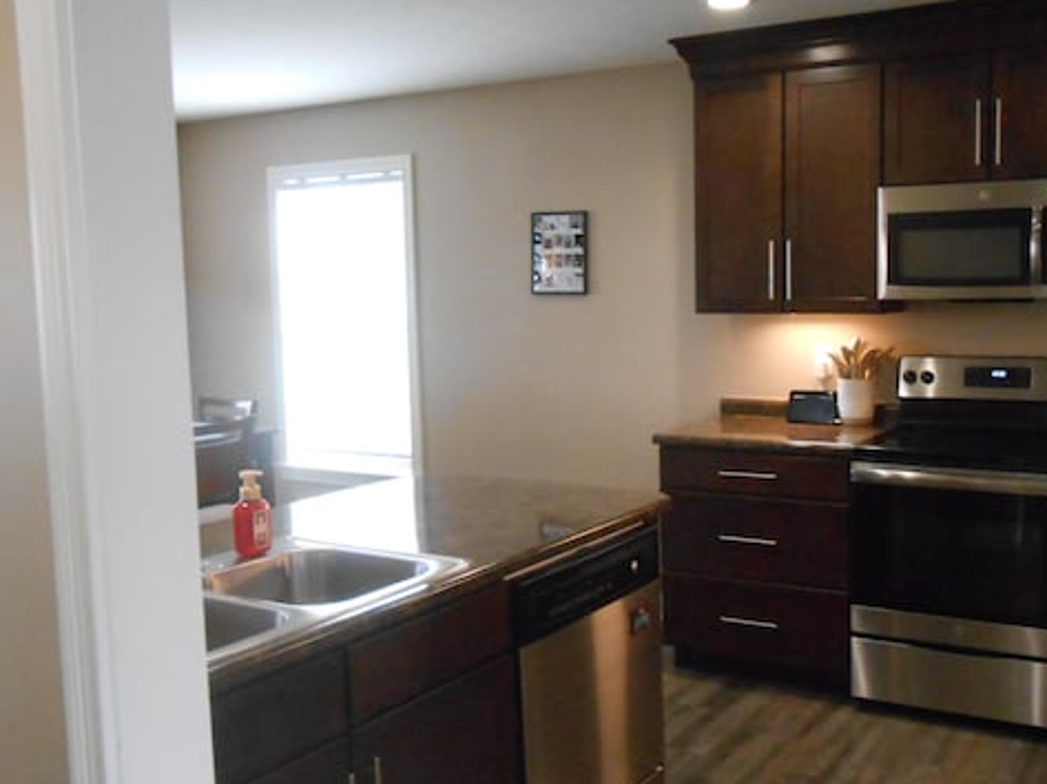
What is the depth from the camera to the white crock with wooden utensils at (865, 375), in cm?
398.0
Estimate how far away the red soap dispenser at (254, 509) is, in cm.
224.8
